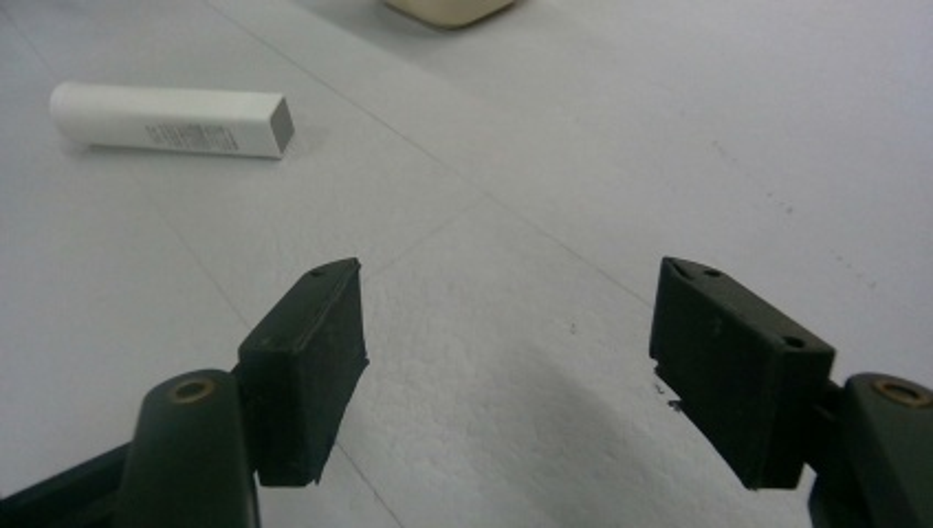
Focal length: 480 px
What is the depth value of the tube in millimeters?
182 millimeters
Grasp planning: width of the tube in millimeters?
24 millimeters
